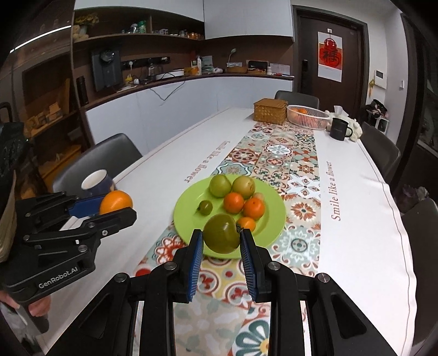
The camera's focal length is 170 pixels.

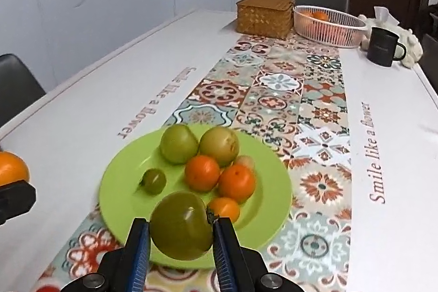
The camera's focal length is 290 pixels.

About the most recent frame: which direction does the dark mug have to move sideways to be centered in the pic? Left.
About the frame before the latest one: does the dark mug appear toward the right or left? Right.
